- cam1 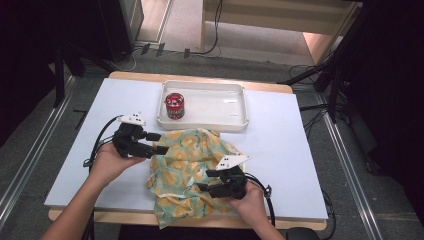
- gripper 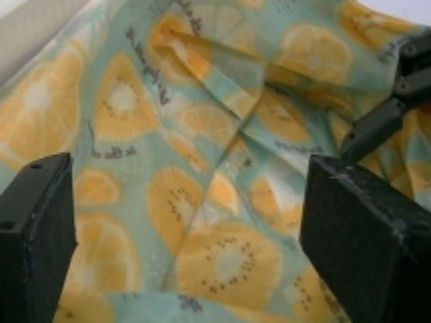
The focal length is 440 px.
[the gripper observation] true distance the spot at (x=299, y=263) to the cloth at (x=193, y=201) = 2in
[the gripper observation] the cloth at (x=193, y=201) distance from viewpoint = 8in
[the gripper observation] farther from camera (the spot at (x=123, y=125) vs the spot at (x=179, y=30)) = The spot at (x=179, y=30)
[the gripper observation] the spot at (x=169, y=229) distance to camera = 7in
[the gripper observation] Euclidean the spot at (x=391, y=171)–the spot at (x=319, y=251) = 7in
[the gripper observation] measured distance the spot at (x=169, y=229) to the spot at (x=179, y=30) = 4in
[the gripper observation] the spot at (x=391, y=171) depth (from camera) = 10in
